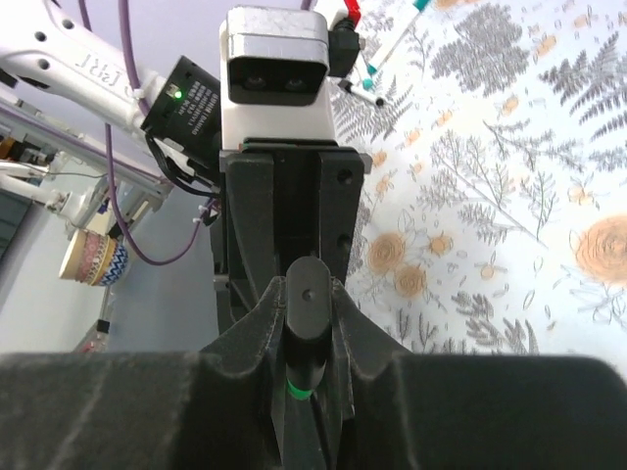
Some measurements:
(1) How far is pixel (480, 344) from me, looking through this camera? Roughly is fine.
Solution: Approx. 26 centimeters
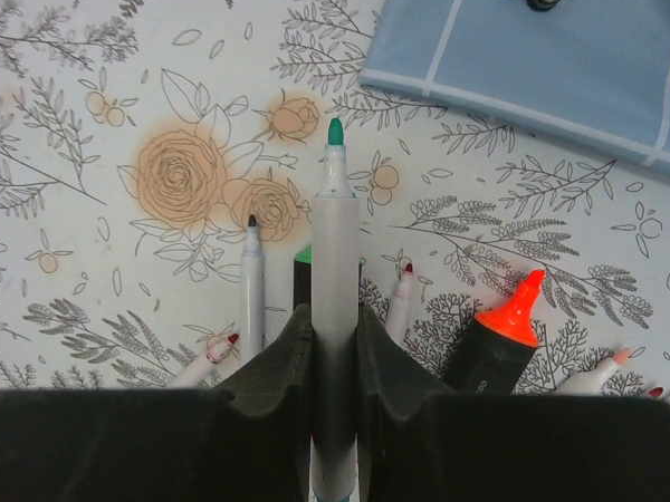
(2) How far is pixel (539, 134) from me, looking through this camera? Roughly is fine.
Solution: Approx. 17 centimeters
